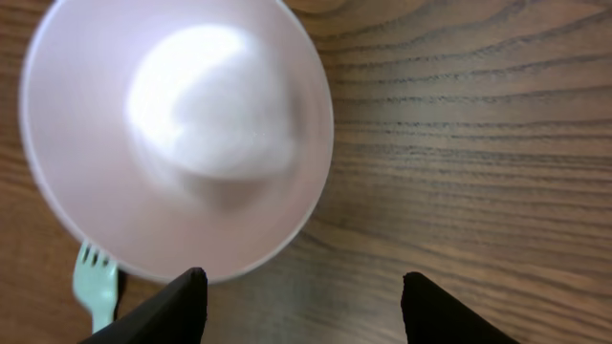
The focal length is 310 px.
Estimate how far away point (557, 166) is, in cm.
14.3
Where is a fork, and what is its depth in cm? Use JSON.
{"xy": [97, 272], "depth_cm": 17.0}
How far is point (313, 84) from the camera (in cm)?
14.9
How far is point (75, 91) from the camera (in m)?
0.129
